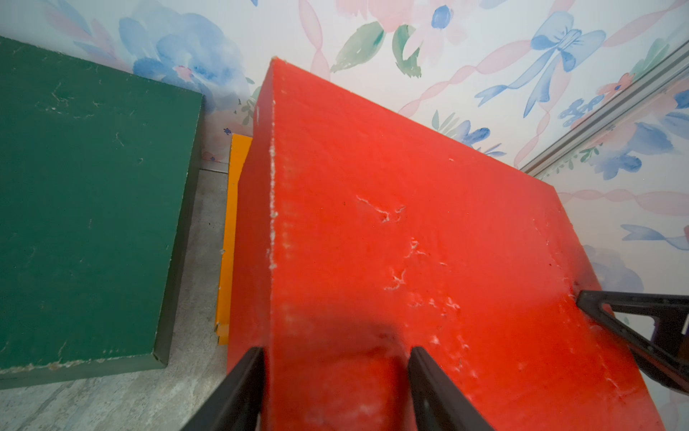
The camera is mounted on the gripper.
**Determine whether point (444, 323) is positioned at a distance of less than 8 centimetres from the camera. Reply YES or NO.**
NO

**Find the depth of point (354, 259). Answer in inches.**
Approximately 3.9 inches.

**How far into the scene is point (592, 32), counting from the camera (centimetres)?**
Point (592, 32) sits about 38.8 centimetres away.

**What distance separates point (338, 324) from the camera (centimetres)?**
8.3 centimetres or so.

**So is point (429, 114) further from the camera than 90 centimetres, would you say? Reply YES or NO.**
NO

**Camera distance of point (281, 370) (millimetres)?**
70 millimetres from the camera.

